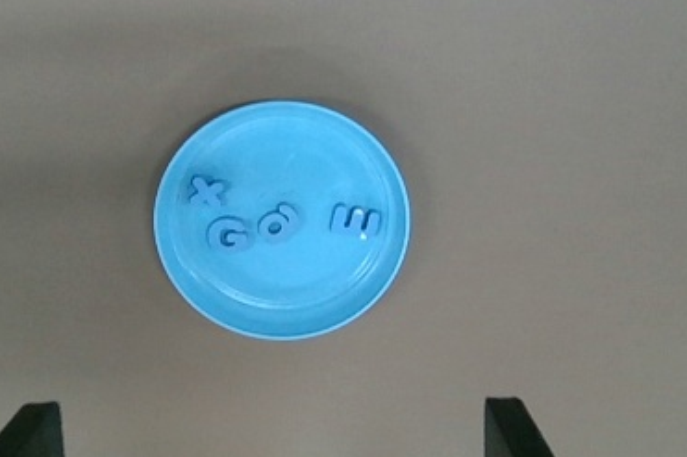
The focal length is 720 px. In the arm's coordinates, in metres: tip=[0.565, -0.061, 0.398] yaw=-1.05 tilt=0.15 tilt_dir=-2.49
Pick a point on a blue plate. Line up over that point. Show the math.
Blue plate: pixel (282, 304)
Spot straight below the gripper: (290, 93)
Error right in the picture ≈ -0.011 m
Error up in the picture ≈ -0.174 m
Picture right, in the arm's axes = (cos(yaw), sin(yaw)) = (cos(-1.05), sin(-1.05)) = (0.498, -0.867)
Picture up, in the arm's axes = (-sin(yaw), cos(yaw)) = (0.867, 0.498)
Move = error right × picture right + error up × picture up = -0.011 × (0.498, -0.867) + (-0.174) × (0.867, 0.498) = (-0.156, -0.077) m
Goal = tip + move = (0.565, -0.061) + (-0.156, -0.077) = (0.409, -0.138) m
Distance to move = √((-0.156)² + (-0.077)²) = 0.174 m
Lined up already (within 0.02 m)? 0.174 ≥ 0.02, so no
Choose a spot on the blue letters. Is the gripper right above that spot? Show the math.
Blue letters: pixel (276, 224)
Spot straight below the gripper: (290, 93)
Error right in the picture ≈ -0.014 m
Error up in the picture ≈ -0.104 m
Picture right, in the arm's axes = (cos(yaw), sin(yaw)) = (cos(-1.05), sin(-1.05)) = (0.498, -0.867)
Picture up, in the arm's axes = (-sin(yaw), cos(yaw)) = (0.867, 0.498)
Move = error right × picture right + error up × picture up = -0.014 × (0.498, -0.867) + (-0.104) × (0.867, 0.498) = (-0.097, -0.040) m
Goal = tip + move = (0.565, -0.061) + (-0.097, -0.040) = (0.468, -0.101) m
Distance to move = √((-0.097)² + (-0.040)²) = 0.105 m
Lined up (within 0.02 m)? 0.105 ≥ 0.02, so no
